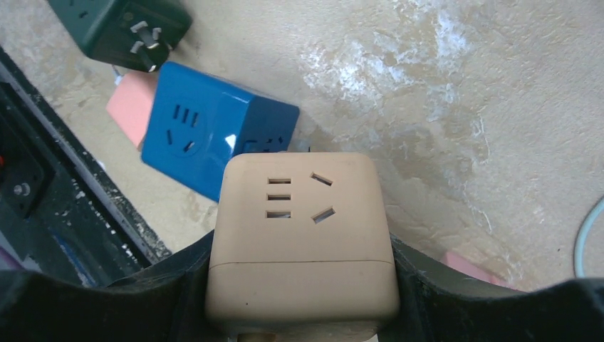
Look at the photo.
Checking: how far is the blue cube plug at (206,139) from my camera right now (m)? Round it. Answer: 0.15 m.
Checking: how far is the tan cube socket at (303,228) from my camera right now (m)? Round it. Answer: 0.09 m.
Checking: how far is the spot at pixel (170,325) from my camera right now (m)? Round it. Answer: 0.07 m.
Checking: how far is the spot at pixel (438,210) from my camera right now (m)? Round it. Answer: 0.17 m.
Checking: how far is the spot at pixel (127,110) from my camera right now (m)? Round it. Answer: 0.22 m.
